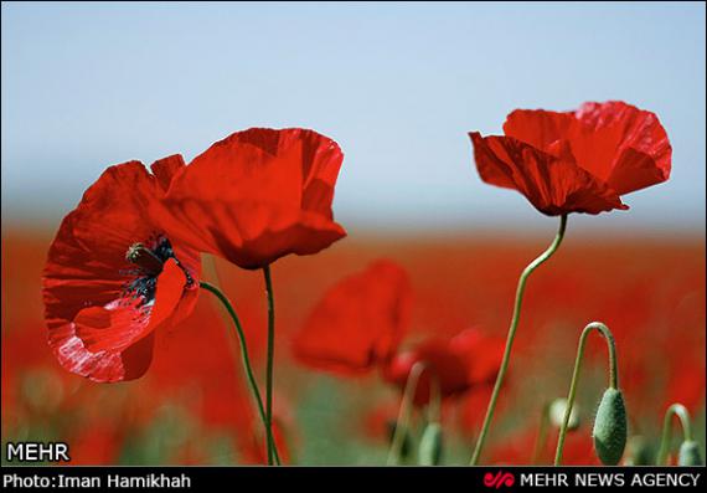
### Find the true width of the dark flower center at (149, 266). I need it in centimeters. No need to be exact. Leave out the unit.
2

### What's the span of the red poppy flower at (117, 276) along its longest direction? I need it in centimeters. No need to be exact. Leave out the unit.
6

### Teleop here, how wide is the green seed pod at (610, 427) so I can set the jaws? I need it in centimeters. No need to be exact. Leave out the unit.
1

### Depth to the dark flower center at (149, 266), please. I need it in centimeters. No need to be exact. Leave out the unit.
48

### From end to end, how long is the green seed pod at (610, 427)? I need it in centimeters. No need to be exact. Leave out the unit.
2

